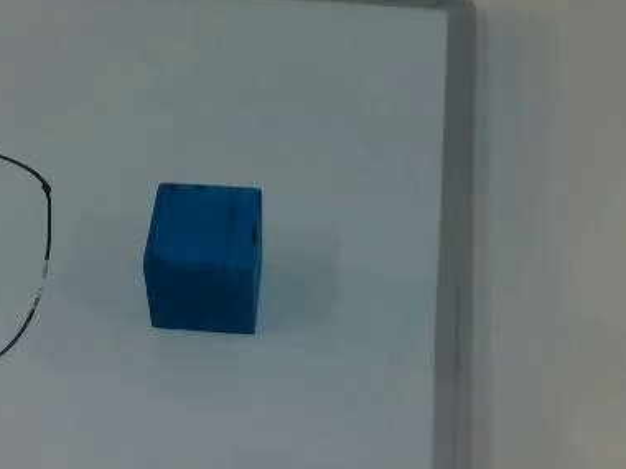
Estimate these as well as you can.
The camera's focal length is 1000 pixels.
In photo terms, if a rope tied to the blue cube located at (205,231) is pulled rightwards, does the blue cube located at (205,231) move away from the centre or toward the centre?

toward the centre

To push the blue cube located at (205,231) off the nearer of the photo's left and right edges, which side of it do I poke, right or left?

right

